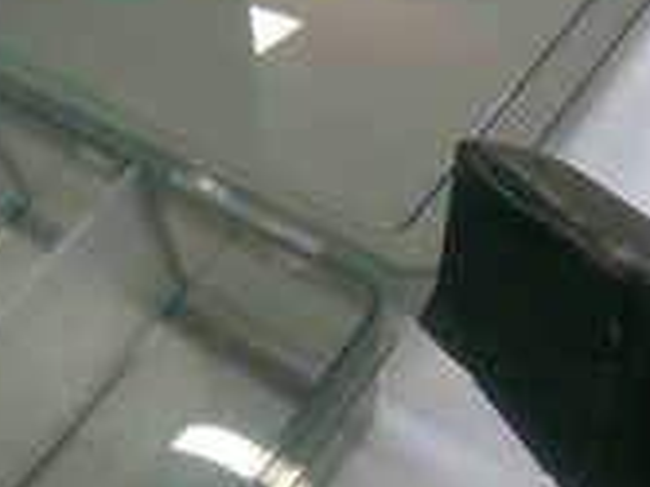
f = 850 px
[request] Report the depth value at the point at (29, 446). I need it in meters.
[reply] 0.152
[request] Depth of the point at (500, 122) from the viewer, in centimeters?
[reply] 19.4
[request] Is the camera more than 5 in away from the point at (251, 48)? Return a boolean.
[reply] true
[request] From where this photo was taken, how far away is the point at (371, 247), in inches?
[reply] 7.1
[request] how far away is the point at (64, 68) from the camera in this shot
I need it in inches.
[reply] 8.5
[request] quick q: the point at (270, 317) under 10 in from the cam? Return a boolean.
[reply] true
